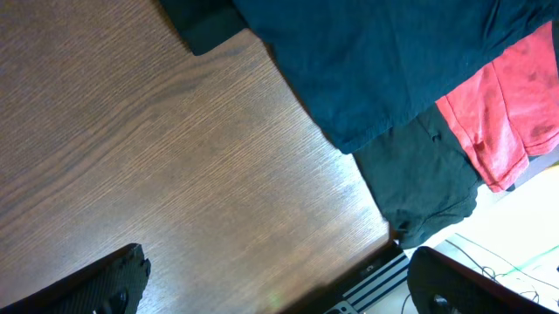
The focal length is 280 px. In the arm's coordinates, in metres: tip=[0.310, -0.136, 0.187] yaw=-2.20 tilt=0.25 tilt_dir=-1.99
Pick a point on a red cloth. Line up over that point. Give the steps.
Red cloth: at (500, 109)
Going straight down, the gripper lands at: (228, 118)
Error right in the image ≈ 0.299 m
Error up in the image ≈ 0.002 m
Image right, in the arm's axes = (cos(yaw), sin(yaw)) = (cos(-2.20), sin(-2.20)) = (-0.589, -0.808)
Image up, in the arm's axes = (-sin(yaw), cos(yaw)) = (0.808, -0.589)
Move = error right * image right + error up * image up = 0.299 * (-0.589, -0.808) + 0.002 * (0.808, -0.589) = (-0.174, -0.243) m
Goal = tip + move = (0.310, -0.136) + (-0.174, -0.243) = (0.136, -0.379) m
Distance to move = sqrt((-0.174)^2 + (-0.243)^2) = 0.299 m
Lined up to begin with (within 0.02 m)? 0.299 >= 0.02, so no
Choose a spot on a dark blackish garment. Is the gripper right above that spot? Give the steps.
Dark blackish garment: at (424, 181)
Going straight down, the gripper lands at: (228, 118)
Error right in the image ≈ 0.228 m
Error up in the image ≈ -0.087 m
Image right, in the arm's axes = (cos(yaw), sin(yaw)) = (cos(-2.20), sin(-2.20)) = (-0.589, -0.808)
Image up, in the arm's axes = (-sin(yaw), cos(yaw)) = (0.808, -0.589)
Move = error right * image right + error up * image up = 0.228 * (-0.589, -0.808) + (-0.087) * (0.808, -0.589) = (-0.205, -0.133) m
Goal = tip + move = (0.310, -0.136) + (-0.205, -0.133) = (0.105, -0.269) m
Distance to move = sqrt((-0.205)^2 + (-0.133)^2) = 0.244 m
Lined up (within 0.02 m)? 0.244 >= 0.02, so no
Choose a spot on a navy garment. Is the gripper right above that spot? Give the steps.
Navy garment: at (376, 56)
Going straight down, the gripper lands at: (228, 118)
Error right in the image ≈ 0.135 m
Error up in the image ≈ 0.057 m
Image right, in the arm's axes = (cos(yaw), sin(yaw)) = (cos(-2.20), sin(-2.20)) = (-0.589, -0.808)
Image up, in the arm's axes = (-sin(yaw), cos(yaw)) = (0.808, -0.589)
Move = error right * image right + error up * image up = 0.135 * (-0.589, -0.808) + 0.057 * (0.808, -0.589) = (-0.033, -0.143) m
Goal = tip + move = (0.310, -0.136) + (-0.033, -0.143) = (0.277, -0.279) m
Distance to move = sqrt((-0.033)^2 + (-0.143)^2) = 0.147 m
Lined up (within 0.02 m)? 0.147 >= 0.02, so no
